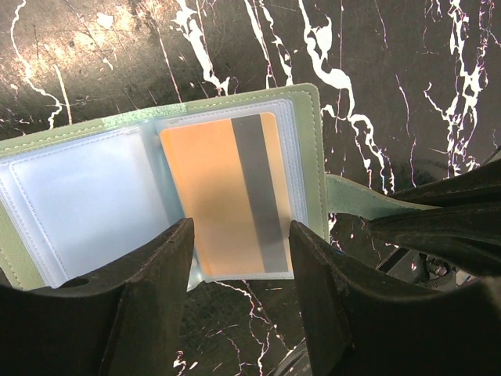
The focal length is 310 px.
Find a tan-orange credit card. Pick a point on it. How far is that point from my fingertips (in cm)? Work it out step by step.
Where the fingertips would meet: at (240, 228), depth ≈ 14.9 cm
Tan-orange credit card: at (225, 162), depth ≈ 13.9 cm
Ahead = object depth − fingertip depth = 13.9 − 14.9 = -1.0 cm
Right of the fingertips ≈ -0.7 cm
Down from the fingertips ≈ -3.1 cm
Straight-line distance = √(ahead² + right² + down²) = √((-1.0)² + (-0.7)² + (-3.1)²) = 3.3 cm
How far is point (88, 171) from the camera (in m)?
0.137
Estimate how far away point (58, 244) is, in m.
0.139
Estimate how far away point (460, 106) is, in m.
0.278
